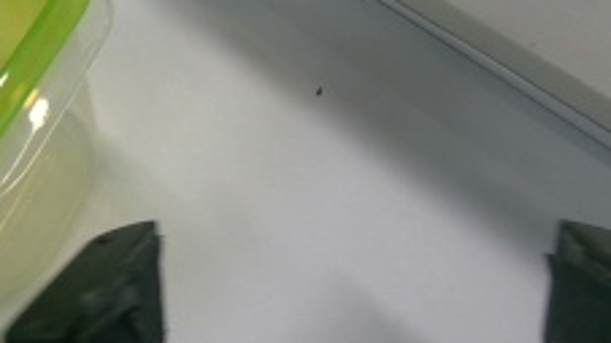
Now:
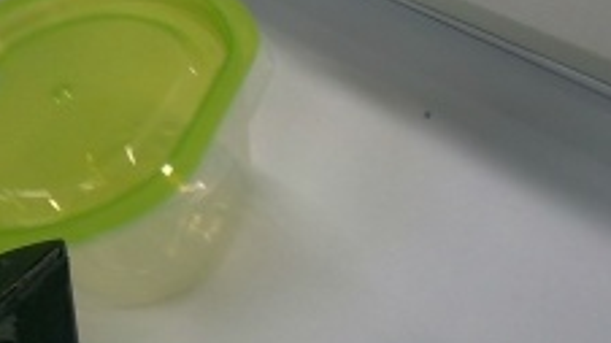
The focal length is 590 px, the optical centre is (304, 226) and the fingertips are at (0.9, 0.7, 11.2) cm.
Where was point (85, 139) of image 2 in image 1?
out of view
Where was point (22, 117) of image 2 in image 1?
out of view
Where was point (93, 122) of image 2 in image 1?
out of view
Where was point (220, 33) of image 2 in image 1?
out of view
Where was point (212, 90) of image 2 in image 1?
[32, 33]
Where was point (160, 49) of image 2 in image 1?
out of view
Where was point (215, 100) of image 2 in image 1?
[38, 45]
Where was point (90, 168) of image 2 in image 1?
out of view
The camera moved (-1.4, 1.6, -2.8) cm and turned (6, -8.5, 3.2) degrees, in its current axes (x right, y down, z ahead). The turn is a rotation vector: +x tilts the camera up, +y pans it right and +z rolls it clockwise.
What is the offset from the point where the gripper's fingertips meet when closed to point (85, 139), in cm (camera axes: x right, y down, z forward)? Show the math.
Same point in image 1: out of view, so can't triangulate
Depth by eye ≈ 14.5 cm
Right of the camera = (x − centre x) × depth ÷ focal length = (85 − 304) × 14.5 ÷ 590 = -5.4 cm
Down from the camera = (y − centre y) × depth ÷ focal length = (139 − 226) × 14.5 ÷ 590 = -2.1 cm
Offset = (right, down, depth) − fingertips = (-5.4, -2.1, 14.5) − (0.9, 0.7, 11.2) = (-6.3, -2.8, 3.3) cm
Is that point where the fingertips would close? no
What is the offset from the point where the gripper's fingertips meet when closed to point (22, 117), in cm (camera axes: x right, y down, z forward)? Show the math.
Same point in image 1: out of view, so can't triangulate
Depth by eye ≈ 15.4 cm
Right of the camera = (x − centre x) × depth ÷ focal length = (22 − 304) × 15.4 ÷ 590 = -7.4 cm
Down from the camera = (y − centre y) × depth ÷ focal length = (117 − 226) × 15.4 ÷ 590 = -2.8 cm
Offset = (right, down, depth) − fingertips = (-7.4, -2.8, 15.4) − (0.9, 0.7, 11.2) = (-8.3, -3.5, 4.2) cm
Is that point where the fingertips would close? no
